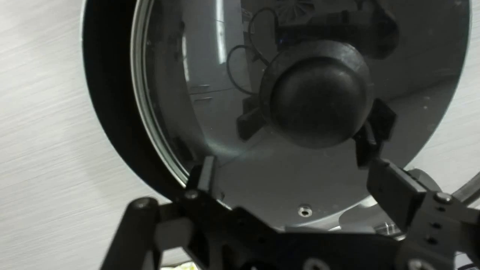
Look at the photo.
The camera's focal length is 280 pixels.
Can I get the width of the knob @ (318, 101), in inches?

2.1 inches

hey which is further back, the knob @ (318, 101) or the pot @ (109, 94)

the pot

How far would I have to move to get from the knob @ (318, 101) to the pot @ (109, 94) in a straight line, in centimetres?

13.8 centimetres

